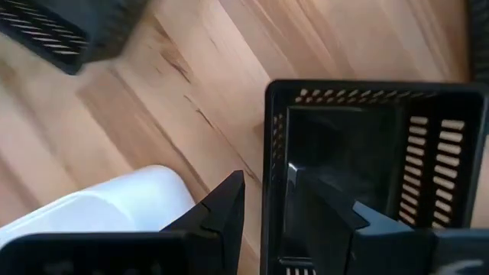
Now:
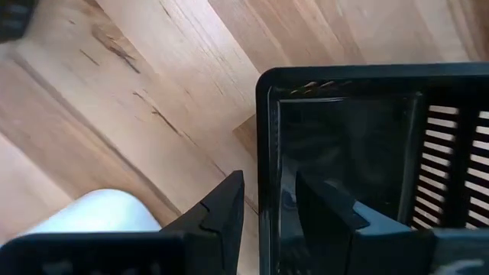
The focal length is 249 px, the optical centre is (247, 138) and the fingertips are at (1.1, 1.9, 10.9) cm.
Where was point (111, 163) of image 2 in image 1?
[163, 146]
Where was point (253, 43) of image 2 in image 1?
[271, 64]
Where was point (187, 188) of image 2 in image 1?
[215, 169]
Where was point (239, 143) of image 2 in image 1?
[256, 138]
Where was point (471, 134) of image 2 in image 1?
[440, 138]
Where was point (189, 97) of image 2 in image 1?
[222, 100]
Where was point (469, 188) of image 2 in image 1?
[435, 183]
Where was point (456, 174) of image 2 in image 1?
[426, 172]
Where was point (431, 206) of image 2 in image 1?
[411, 201]
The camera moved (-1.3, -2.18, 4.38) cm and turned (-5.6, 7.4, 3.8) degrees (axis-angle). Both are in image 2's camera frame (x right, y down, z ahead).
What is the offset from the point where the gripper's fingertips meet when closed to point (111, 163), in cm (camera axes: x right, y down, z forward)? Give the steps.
Match in image 1: (163, 146)
Lens distortion: small
With the camera's turn undone = (163, 146) rotated by (5.6, -7.4, -3.8) degrees = (125, 128)
Parallax in y = 128 - 163 = -35 px
Pixels from centre = 128 - 138 = -10 px
Depth = (focal length * move down - pixels from centre * move ahead) / parallax = (249 * (-2.18) - (-10) * 4.38) / (-35) = (-542.82 - (-43.8)) / (-35) = -499.02 / (-35) = 14.3 cm
Right of the camera = (x - centre x) * depth / focal length = (111 - 247) * 14.3 / 249 = -7.8 cm
Down from the camera = (y - centre y) * depth / focal length = (163 - 138) * 14.3 / 249 = 1.4 cm
Offset = (right, down, depth) - fingertips = (-7.8, 1.4, 14.3) - (1.1, 1.9, 10.9) = (-8.9, -0.5, 3.4) cm
Between the fingers? no
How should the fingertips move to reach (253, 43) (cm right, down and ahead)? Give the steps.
Match in image 1: (271, 64)
Lens distortion: small
With the camera's turn undone = (271, 64) rotated by (5.6, -7.4, -3.8) degrees = (233, 36)
Parallax in x = 233 - 253 = -20 px
Pixels from centre = 233 - 247 = -14 px
Depth = (focal length * move right - pixels from centre * move ahead) / parallax = (249 * (-1.3) - (-14) * 4.38) / (-20) = (-323.7 - (-61.32)) / (-20) = -262.38 / (-20) = 13.1 cm
Right of the camera = (x - centre x) * depth / focal length = (253 - 247) * 13.1 / 249 = 0.3 cm
Down from the camera = (y - centre y) * depth / focal length = (43 - 138) * 13.1 / 249 = -5.0 cm
Offset = (right, down, depth) - fingertips = (0.3, -5.0, 13.1) - (1.1, 1.9, 10.9) = (-0.8, -6.9, 2.2) cm
Between the fingers? no
